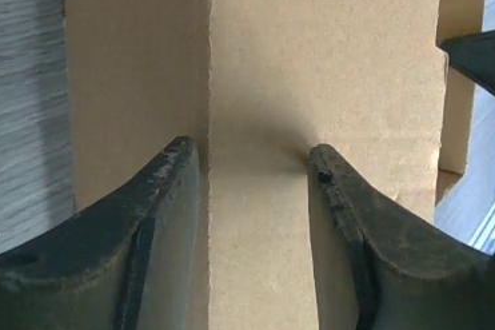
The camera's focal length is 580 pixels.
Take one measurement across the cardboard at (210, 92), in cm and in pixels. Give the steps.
Real size ≈ 11.2 cm
Edges: (72, 88), (443, 99)
Size in pixels = √((443 − 72)² + (99 − 88)²) = 371 px
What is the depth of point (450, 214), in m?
0.609
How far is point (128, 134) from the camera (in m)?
0.165
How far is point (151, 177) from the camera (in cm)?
11.3
